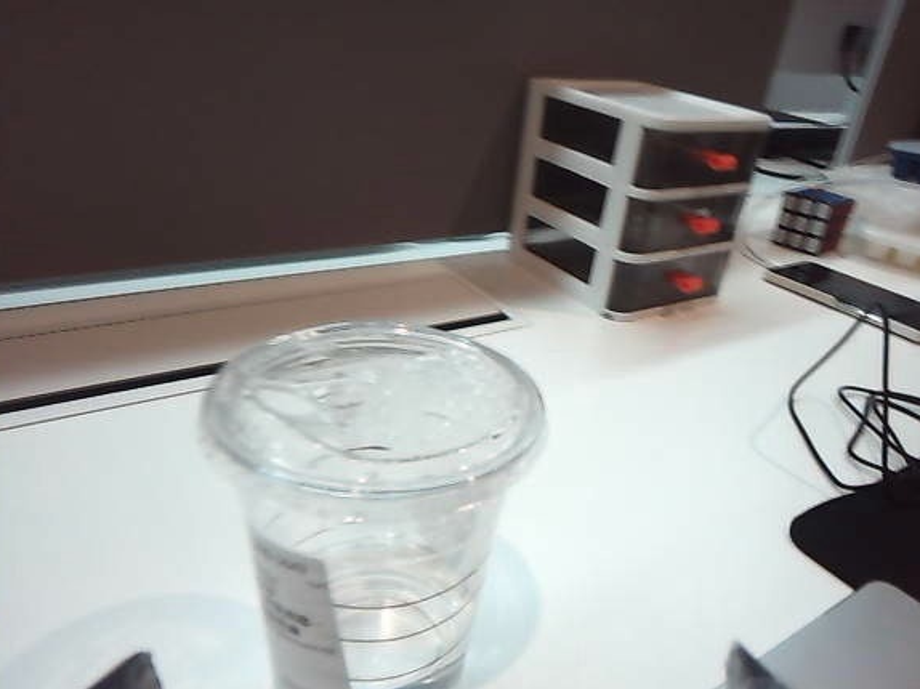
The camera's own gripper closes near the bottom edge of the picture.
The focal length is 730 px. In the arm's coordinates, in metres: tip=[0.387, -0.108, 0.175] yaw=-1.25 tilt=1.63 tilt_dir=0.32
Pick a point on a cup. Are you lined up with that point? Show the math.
Cup: pixel (369, 519)
Going straight down, the gripper lands: below the image
Error right in the image ~ -0.024 m
Error up in the image ~ 0.080 m
Image right, in the arm's axes = (cos(yaw), sin(yaw)) = (cos(-1.25), sin(-1.25)) = (0.315, -0.949)
Image up, in the arm's axes = (-sin(yaw), cos(yaw)) = (0.949, 0.315)
Move = error right * image right + error up * image up = -0.024 * (0.315, -0.949) + 0.080 * (0.949, 0.315) = (0.068, 0.048) m
New position = tip + move = (0.387, -0.108) + (0.068, 0.048) = (0.455, -0.060) m
Length of the move = sqrt(0.068**2 + 0.048**2) = 0.083 m
Lined up (within 0.02 m)? 0.083 >= 0.02, so no
